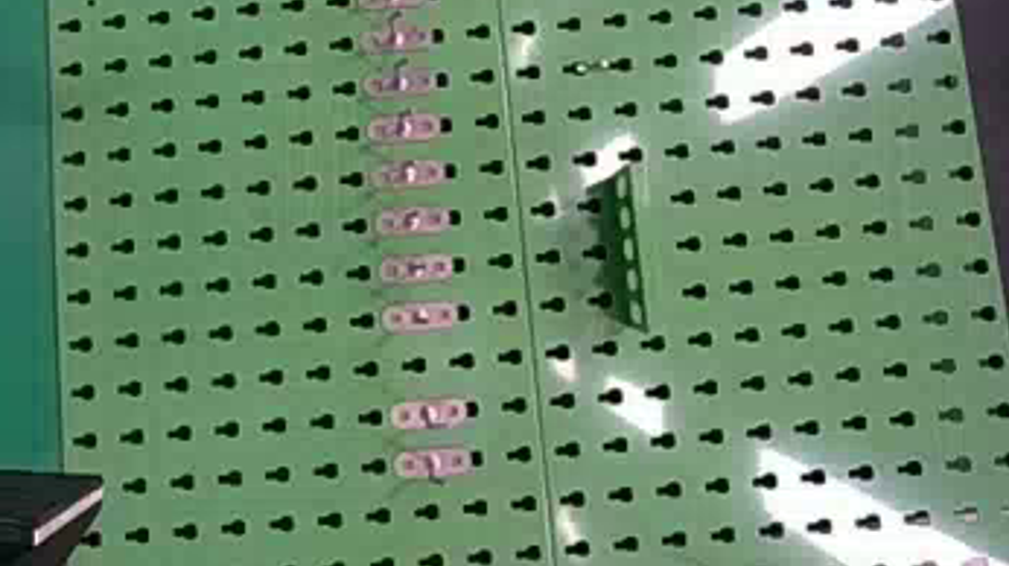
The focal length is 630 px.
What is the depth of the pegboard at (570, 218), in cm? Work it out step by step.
Actual span ≈ 100.0 cm
Edge pixels: (59, 218), (987, 218)
Apparent span = 987 - 59 = 928 px
Depth = focal length · actual span / apparent span = 630 · 100.0 / 928 = 67.9 cm
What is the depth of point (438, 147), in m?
0.676
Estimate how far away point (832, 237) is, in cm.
67.6
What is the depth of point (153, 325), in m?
0.664
